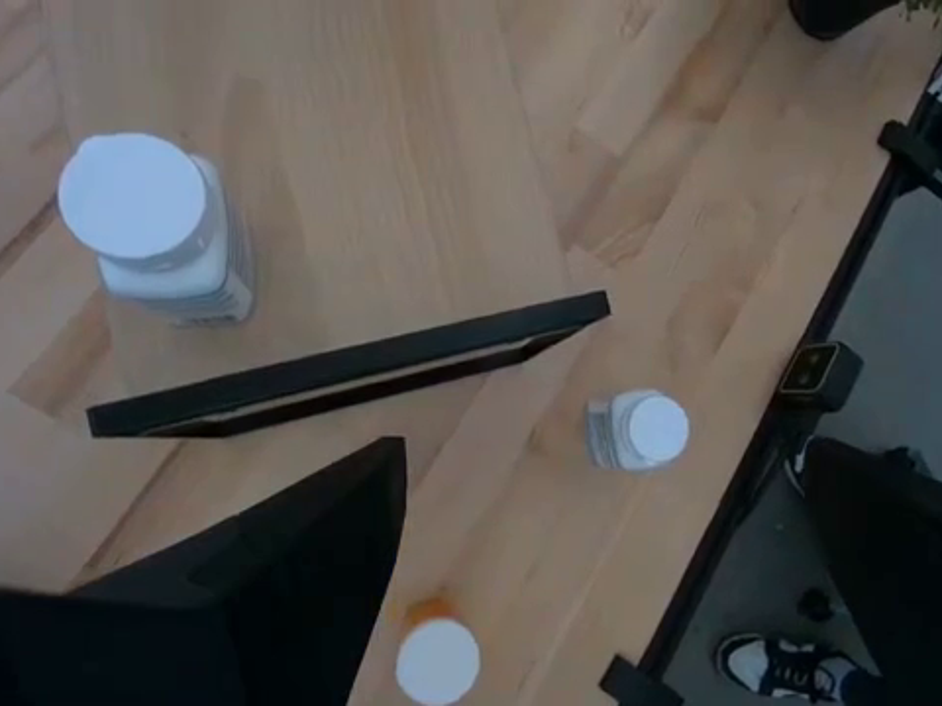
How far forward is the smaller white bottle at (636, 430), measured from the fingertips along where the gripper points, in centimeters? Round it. Approximately 25 centimeters
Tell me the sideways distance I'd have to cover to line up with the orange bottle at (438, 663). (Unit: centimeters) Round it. 8 centimeters to the left
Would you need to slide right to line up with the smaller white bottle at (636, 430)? Yes
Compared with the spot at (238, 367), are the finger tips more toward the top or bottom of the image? Bottom
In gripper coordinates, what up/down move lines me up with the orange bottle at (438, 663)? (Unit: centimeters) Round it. 22 centimeters down
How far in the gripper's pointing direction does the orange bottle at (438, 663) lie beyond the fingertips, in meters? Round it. Approximately 0.17 meters
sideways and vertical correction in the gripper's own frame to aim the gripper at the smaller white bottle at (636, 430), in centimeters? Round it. 4 centimeters to the right / 11 centimeters down
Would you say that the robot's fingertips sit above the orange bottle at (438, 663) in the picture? Yes
